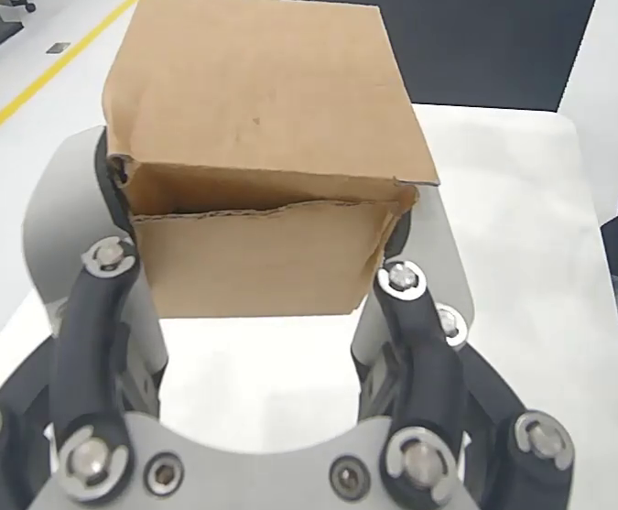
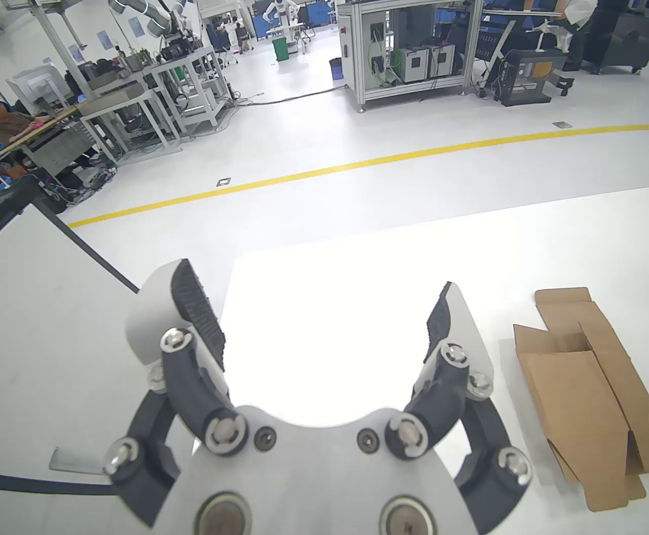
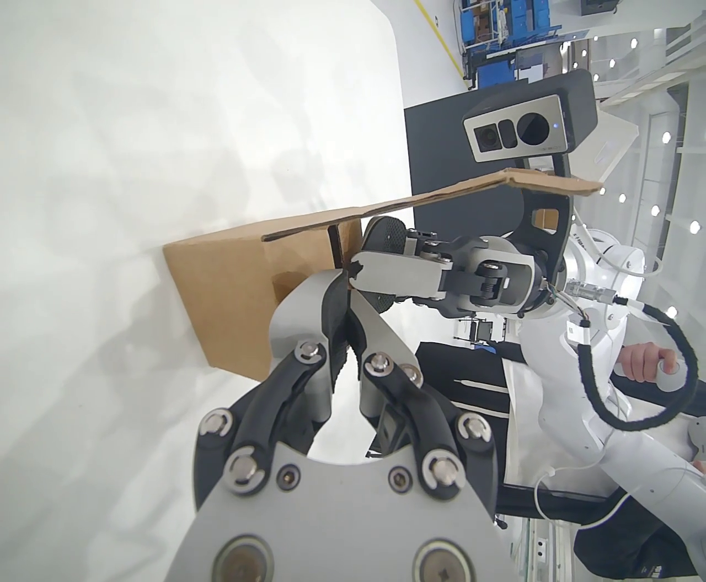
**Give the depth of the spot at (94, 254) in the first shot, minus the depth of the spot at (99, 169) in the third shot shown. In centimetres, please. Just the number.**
-2.9

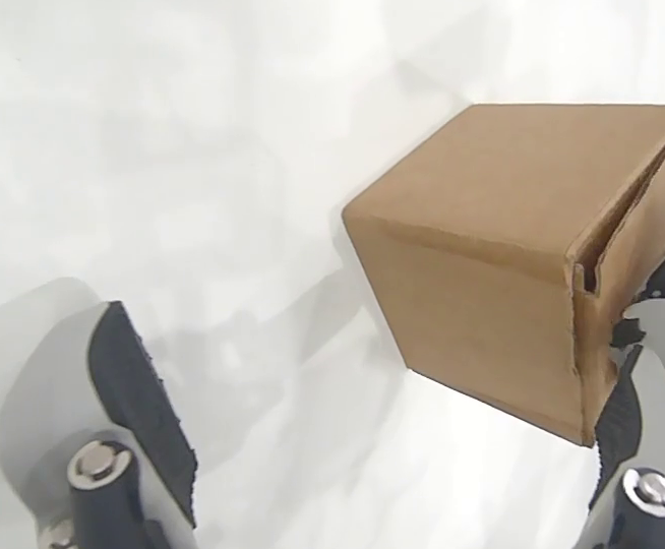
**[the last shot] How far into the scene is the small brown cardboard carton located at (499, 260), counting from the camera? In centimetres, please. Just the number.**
11.6

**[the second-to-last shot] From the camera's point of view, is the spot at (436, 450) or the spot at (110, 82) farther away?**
spot at (110, 82)

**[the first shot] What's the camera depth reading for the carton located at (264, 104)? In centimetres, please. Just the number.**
10.6

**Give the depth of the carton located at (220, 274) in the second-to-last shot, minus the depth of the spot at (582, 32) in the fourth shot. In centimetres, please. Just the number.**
-11.4

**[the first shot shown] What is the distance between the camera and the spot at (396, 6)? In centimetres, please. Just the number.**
101.3

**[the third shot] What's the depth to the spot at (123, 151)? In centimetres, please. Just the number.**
12.1

